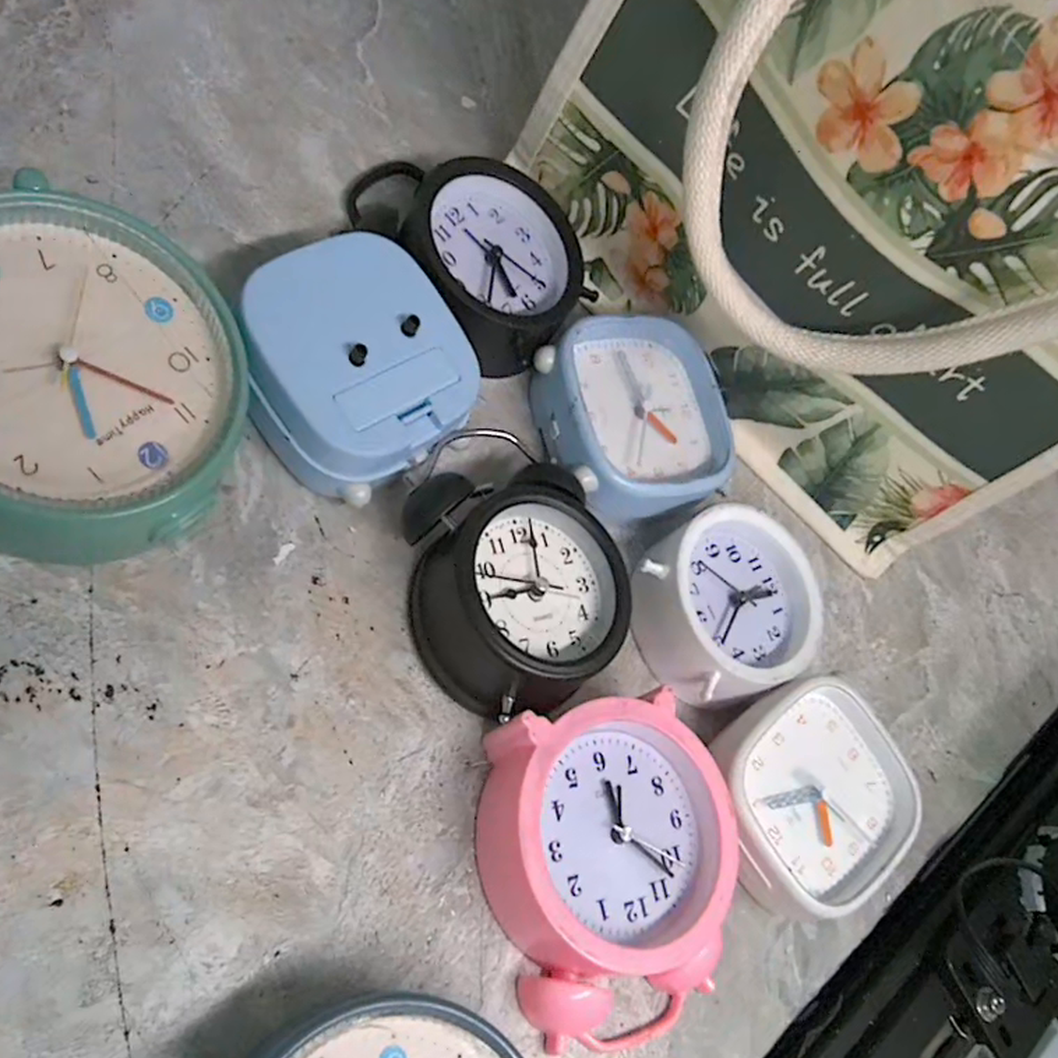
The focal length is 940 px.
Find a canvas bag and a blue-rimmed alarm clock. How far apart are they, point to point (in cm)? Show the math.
Canvas bag: pixel (1009, 249), depth ≈ 36.5 cm
Blue-rimmed alarm clock: pixel (627, 405), depth ≈ 45.5 cm
Difference across the image ≈ 14.5 cm
Depth difference = 45.5 − 36.5 = 9.0 cm
Distance = √(difference across the image² + depth difference²) = √(14.5² + 9.0²) = 17.1 cm
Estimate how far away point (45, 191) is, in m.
0.341
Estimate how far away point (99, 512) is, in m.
0.323
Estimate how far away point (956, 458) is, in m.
0.468
